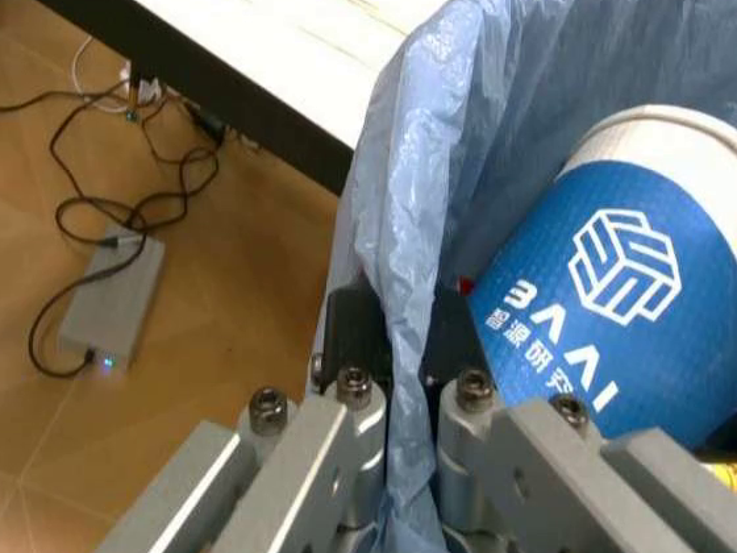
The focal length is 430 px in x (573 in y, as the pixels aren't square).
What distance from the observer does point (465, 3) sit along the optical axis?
4.92 inches

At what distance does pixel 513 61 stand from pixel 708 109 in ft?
0.258

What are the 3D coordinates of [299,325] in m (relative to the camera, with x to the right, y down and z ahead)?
(-0.188, 0.101, 1.152)

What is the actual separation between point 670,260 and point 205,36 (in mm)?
275

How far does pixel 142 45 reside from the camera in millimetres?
291

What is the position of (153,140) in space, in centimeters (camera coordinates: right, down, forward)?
(-62.6, -29.6, 121.6)

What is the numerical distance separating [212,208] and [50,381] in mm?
523

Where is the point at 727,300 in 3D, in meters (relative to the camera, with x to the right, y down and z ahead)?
(0.098, 0.005, 0.119)

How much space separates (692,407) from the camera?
0.386 feet

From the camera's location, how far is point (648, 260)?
0.119 m

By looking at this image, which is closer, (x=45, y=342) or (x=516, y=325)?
(x=516, y=325)

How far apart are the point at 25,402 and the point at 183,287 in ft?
1.186

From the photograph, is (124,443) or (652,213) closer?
(652,213)

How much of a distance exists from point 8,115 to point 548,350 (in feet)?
4.463

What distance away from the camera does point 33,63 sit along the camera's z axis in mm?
1140

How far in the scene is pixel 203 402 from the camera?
3.068 feet

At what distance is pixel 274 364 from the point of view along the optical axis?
3.488ft

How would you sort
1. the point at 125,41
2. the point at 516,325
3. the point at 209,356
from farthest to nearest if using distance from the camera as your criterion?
the point at 209,356
the point at 125,41
the point at 516,325

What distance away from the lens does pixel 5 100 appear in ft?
3.445

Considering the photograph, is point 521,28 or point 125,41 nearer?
point 521,28

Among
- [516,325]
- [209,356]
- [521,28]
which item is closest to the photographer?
[516,325]

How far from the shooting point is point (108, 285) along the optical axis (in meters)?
0.915

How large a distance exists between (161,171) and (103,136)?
0.537 ft
